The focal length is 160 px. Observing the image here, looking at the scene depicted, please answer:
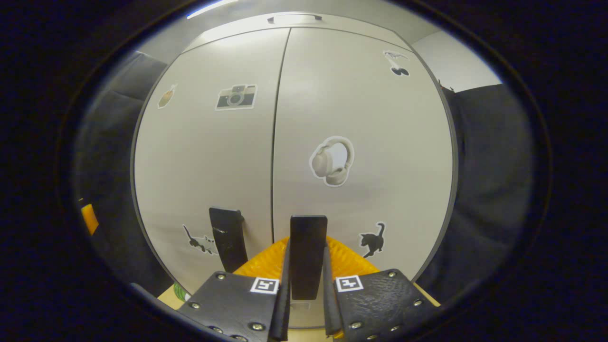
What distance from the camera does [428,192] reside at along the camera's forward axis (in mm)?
157

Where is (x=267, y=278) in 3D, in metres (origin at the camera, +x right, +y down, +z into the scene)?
(-0.023, 0.073, 0.072)

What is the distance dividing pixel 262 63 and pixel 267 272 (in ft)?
0.796

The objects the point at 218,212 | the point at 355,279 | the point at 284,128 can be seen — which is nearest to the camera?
the point at 355,279

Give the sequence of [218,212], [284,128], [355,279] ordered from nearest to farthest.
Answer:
[355,279]
[218,212]
[284,128]

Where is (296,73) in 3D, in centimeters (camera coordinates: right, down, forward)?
(-0.9, -13.5, 14.1)

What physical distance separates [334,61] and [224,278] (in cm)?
26.3

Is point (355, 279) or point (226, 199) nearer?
point (355, 279)

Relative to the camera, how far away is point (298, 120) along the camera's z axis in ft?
0.467

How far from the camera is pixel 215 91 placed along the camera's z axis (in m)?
0.135

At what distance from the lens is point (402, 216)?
0.155 metres

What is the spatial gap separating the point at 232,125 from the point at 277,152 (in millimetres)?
59

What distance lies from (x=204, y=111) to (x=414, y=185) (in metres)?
0.273

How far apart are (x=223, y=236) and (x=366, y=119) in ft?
0.657

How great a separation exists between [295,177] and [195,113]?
0.493 feet

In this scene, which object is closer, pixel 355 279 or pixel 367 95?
pixel 355 279

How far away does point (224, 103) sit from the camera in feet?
0.447

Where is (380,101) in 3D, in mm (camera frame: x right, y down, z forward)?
(92, -101, 148)

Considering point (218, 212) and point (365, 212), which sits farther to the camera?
point (365, 212)

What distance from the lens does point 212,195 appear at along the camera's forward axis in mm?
138

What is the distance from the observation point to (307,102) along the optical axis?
0.142 metres

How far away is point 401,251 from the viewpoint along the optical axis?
15.8cm

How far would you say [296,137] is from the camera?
0.143m
